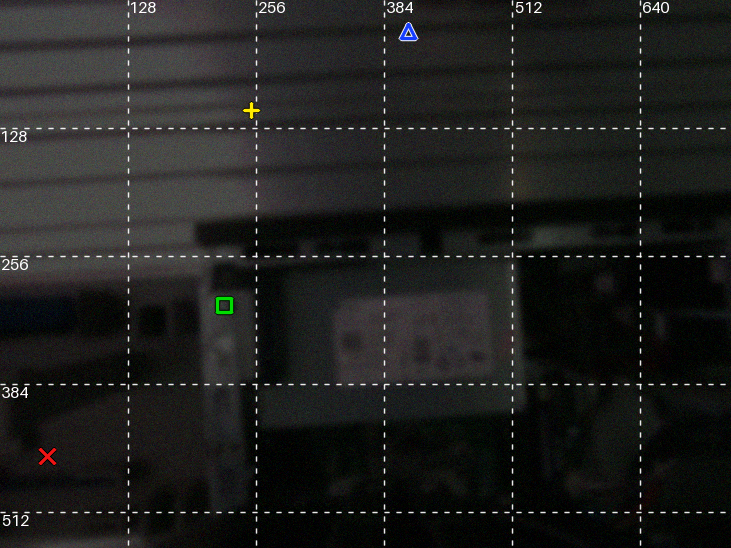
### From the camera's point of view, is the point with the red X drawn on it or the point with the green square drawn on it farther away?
Of the two, the point with the green square drawn on it and the point with the red X drawn on it, the farther is the point with the red X drawn on it.

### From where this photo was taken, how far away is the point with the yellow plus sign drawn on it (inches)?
Measured from the camera, the point with the yellow plus sign drawn on it is 15.1 inches away.

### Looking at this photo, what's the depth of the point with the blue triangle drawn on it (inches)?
Relative to the camera, the point with the blue triangle drawn on it sits at a depth of 15.2 inches.

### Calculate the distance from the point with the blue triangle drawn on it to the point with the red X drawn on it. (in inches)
The distance from the point with the blue triangle drawn on it to the point with the red X drawn on it is 18.3 inches.

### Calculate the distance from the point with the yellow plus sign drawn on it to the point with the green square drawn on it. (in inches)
As the crow flies, the point with the yellow plus sign drawn on it to the point with the green square drawn on it is 9.3 inches.

